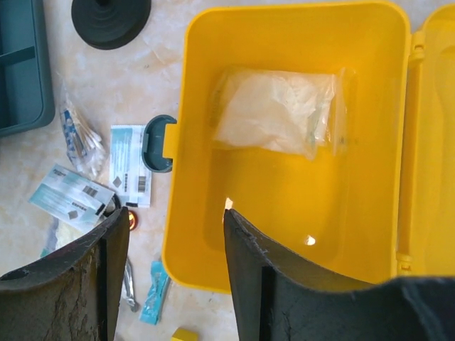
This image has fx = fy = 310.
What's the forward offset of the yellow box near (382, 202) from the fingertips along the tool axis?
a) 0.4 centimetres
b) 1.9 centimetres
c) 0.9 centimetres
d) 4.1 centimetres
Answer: d)
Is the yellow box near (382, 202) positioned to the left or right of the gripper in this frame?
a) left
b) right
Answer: b)
